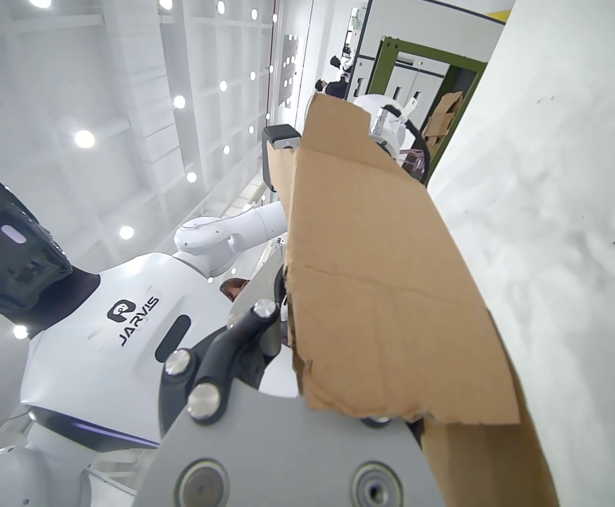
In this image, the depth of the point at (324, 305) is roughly 0.07 meters.
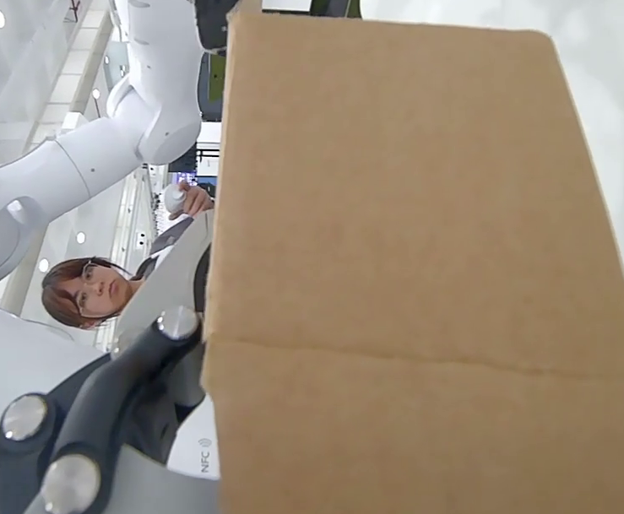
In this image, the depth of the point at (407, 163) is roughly 0.08 meters.
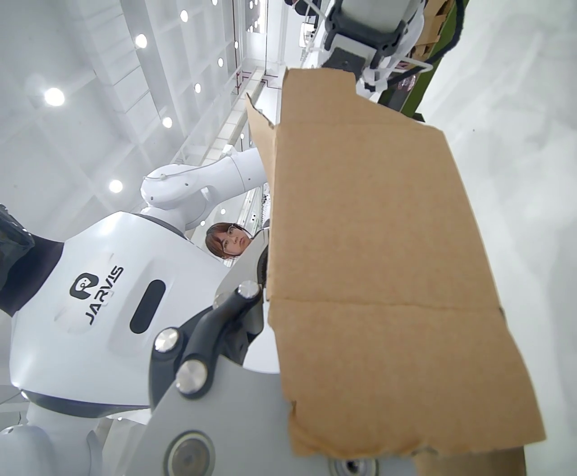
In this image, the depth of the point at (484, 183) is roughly 0.25 meters.
